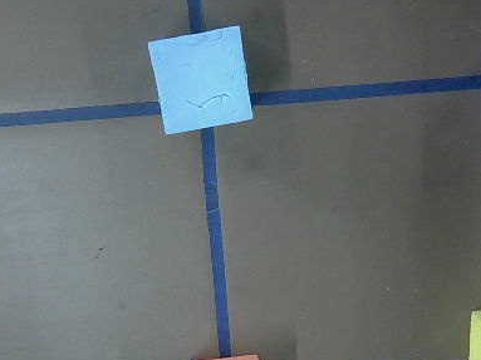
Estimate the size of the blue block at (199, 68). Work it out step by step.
Physical span ≈ 5.9 cm
Edges: (193, 33), (210, 126)
Apparent span = √((210 - 193)² + (126 - 33)²) = 95 px
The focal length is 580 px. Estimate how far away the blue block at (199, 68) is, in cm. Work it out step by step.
Depth = focal length × physical span / apparent span = 580 × 5.9 / 95 = 36.0 cm
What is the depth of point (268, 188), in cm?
45.6
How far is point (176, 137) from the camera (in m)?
0.445
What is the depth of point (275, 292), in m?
0.480
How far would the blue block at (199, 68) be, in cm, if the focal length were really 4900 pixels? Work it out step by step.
Depth = focal length × physical span / apparent span = 4900 × 5.9 / 95 = 304.3 cm
